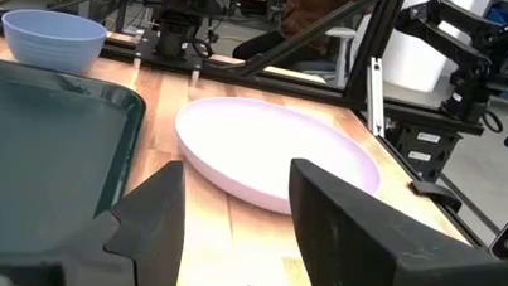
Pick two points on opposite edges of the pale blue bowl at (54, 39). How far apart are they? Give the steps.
Actual size ~ 13.0 cm
Opposite edges: (4, 31), (100, 50)
Apparent size = sqrt((100 - 4)**2 + (50 - 31)**2) = 98 px
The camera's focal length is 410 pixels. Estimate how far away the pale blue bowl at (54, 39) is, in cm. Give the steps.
Distance = focal length * actual size / apparent size = 410 * 13.0 / 98 = 54.4 cm
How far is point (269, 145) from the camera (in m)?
0.558
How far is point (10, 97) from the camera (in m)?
0.509
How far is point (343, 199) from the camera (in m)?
0.079
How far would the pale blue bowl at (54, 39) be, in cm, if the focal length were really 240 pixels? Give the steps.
Distance = focal length * actual size / apparent size = 240 * 13.0 / 98 = 31.8 cm
